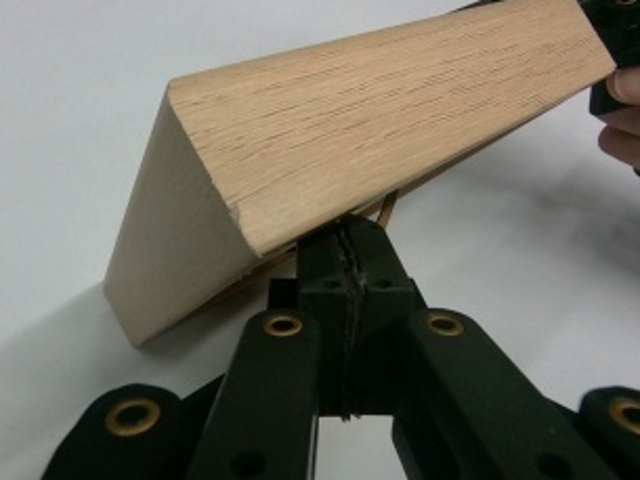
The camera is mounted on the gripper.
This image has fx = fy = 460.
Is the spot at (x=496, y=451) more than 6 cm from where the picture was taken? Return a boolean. false
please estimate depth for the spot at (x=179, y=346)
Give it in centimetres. ~16.2 cm
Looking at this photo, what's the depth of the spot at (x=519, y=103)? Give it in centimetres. ~9.2 cm
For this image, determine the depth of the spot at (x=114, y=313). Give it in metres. ~0.160 m
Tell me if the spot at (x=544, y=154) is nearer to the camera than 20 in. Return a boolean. true
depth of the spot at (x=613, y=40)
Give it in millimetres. ~152 mm
